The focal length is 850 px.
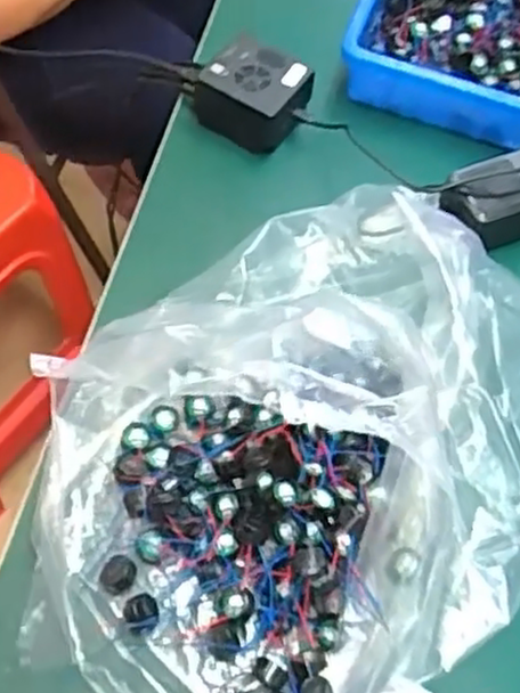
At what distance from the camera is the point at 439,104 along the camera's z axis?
2.395 ft

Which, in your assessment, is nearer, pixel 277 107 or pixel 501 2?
pixel 277 107

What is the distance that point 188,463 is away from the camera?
0.54 meters

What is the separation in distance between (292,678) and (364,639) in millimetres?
50

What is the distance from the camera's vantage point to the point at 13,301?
57.44 inches

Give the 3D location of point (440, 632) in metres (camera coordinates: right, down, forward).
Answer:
(0.108, 0.171, 0.506)

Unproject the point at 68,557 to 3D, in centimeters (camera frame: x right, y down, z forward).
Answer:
(-12.0, 13.2, 52.8)

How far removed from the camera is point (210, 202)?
2.498 feet

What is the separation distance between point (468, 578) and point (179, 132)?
1.464ft

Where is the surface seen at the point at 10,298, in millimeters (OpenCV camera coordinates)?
(-428, -83, 1450)

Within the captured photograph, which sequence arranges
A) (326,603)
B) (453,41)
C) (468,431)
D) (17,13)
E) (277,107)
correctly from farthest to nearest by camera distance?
(17,13)
(453,41)
(277,107)
(468,431)
(326,603)

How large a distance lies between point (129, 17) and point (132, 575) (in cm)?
92.9

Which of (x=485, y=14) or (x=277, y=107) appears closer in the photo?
(x=277, y=107)

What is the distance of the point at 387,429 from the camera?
40.2 cm

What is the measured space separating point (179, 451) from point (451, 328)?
219mm

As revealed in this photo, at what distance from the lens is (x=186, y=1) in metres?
1.29

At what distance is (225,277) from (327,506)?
0.18m

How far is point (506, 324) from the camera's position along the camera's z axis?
2.022 feet

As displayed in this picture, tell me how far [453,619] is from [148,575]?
188 mm

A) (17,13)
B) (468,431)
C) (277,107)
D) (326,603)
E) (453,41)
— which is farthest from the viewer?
(17,13)

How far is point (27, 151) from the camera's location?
3.913ft

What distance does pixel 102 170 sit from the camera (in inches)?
46.58
